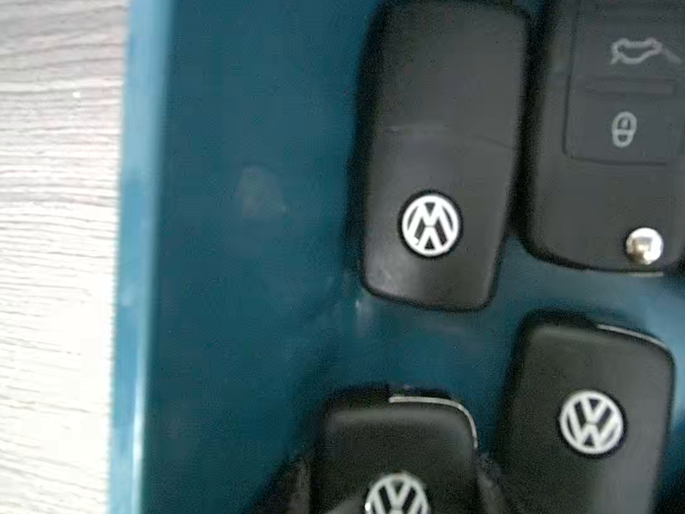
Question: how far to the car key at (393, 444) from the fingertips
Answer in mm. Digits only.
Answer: 21

